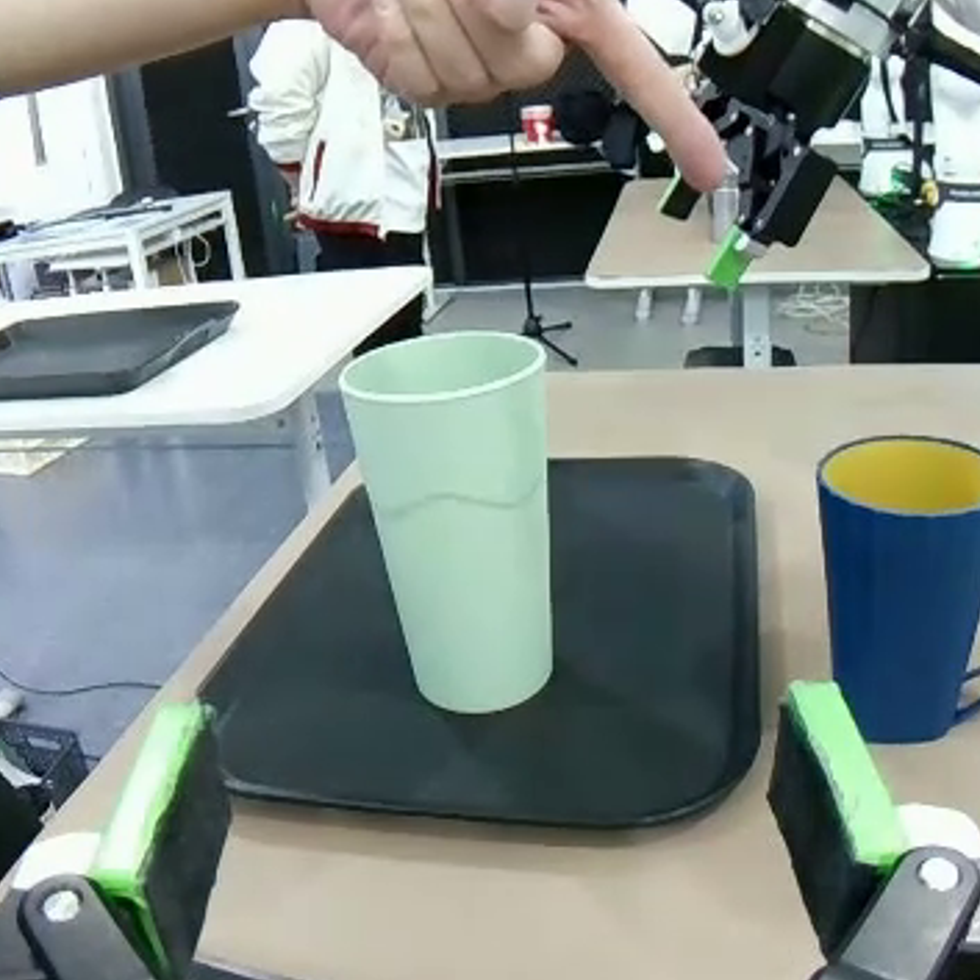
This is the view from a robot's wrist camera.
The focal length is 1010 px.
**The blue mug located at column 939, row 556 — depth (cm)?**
35.0

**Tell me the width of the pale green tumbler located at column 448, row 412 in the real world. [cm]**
7.3

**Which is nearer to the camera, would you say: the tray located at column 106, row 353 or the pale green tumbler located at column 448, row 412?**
pale green tumbler

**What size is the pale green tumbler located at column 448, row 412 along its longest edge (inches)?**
6.7

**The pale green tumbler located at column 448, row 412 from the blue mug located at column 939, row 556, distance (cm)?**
19.5

